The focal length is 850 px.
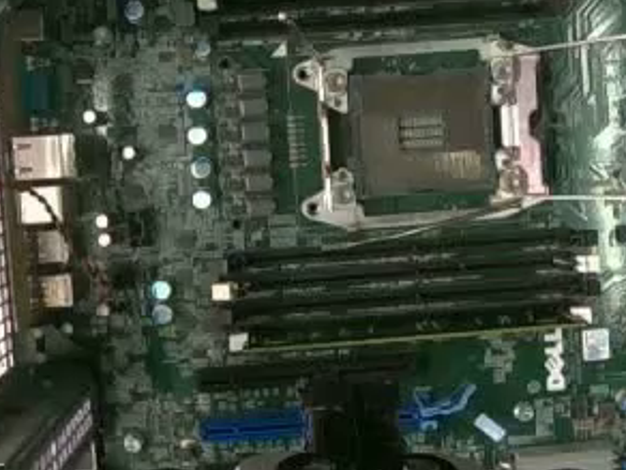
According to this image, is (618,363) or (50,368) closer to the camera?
(50,368)

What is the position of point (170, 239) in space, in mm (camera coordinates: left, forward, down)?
(59, 353, 1)

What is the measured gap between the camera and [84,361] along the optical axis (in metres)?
0.356

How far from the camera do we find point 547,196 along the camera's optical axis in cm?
34.7

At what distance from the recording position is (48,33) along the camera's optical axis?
13.38 inches

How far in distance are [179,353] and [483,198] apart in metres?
0.142

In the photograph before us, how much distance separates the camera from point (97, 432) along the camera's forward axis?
1.159 feet

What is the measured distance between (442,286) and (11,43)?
0.198m

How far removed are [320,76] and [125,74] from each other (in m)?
0.081

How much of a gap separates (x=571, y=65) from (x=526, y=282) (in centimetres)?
9.2

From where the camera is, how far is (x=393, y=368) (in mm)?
359

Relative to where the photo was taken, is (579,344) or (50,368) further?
(579,344)

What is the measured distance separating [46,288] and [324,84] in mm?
138

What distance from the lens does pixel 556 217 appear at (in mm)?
355

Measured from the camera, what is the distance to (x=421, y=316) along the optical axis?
357mm

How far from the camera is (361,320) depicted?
357 mm

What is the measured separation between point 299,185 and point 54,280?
10.5 centimetres

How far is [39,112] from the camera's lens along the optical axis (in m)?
0.337

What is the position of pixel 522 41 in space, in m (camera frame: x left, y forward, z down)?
(-0.087, 0.345, -0.080)

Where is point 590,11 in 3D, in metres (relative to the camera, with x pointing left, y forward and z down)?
(-0.116, 0.345, -0.093)

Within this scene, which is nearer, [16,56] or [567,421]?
[16,56]
